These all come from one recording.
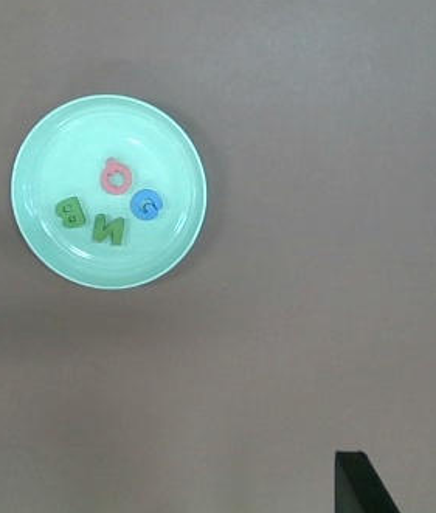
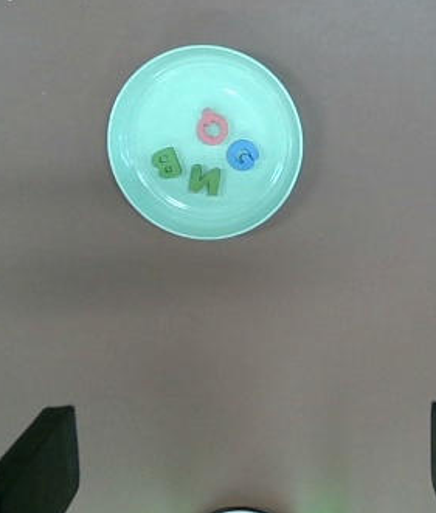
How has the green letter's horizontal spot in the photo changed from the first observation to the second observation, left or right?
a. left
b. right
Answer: b
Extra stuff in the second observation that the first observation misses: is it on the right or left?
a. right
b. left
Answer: b
